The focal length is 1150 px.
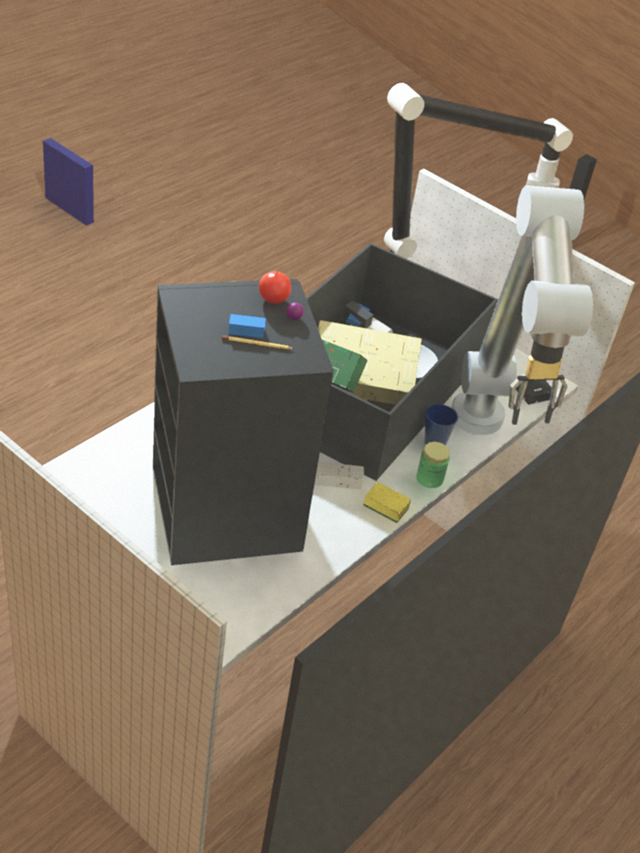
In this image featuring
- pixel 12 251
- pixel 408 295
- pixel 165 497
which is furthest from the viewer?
pixel 12 251

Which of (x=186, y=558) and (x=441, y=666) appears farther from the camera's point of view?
(x=441, y=666)

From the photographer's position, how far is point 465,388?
2945mm

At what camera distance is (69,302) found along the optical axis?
471.4 centimetres

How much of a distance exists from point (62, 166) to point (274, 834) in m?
3.408

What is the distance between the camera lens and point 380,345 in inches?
118.30

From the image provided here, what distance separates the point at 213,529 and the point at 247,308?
19.28 inches

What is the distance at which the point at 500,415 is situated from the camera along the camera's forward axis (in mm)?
3019

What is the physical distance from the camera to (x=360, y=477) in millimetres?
2781

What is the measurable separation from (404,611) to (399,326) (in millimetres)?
1147

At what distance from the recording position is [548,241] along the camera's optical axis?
8.008 ft

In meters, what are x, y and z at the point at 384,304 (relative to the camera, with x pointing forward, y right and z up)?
(3.298, 0.185, 0.350)

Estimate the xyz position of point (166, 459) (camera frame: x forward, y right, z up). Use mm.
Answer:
(2593, -347, -74)

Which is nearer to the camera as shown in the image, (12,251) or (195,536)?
(195,536)

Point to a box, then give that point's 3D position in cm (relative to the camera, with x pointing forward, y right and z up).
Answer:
(537, 391), at (311.9, 58.9, 9.4)

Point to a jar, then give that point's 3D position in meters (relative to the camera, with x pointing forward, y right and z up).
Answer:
[432, 465], at (2.777, 0.273, -0.094)

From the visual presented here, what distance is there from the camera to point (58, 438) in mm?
4125

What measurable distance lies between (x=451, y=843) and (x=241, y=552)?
1159mm

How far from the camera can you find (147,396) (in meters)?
4.346
